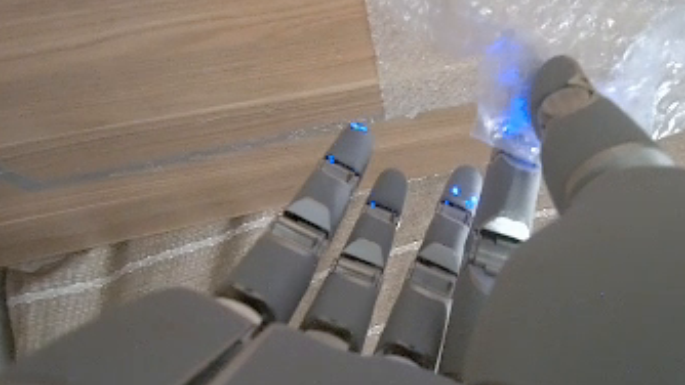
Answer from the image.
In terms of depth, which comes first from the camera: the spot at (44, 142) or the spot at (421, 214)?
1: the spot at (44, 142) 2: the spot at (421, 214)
1: the spot at (44, 142)
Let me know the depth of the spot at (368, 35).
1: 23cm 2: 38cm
2: 38cm
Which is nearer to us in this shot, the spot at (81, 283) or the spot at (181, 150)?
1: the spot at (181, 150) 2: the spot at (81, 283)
1: the spot at (181, 150)
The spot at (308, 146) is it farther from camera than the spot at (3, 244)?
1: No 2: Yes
1: No
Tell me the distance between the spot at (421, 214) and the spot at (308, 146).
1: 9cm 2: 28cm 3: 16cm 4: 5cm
2: 28cm
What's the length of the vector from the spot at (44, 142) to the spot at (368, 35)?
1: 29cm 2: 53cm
1: 29cm
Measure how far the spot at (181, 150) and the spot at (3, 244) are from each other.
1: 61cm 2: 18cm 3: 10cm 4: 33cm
4: 33cm
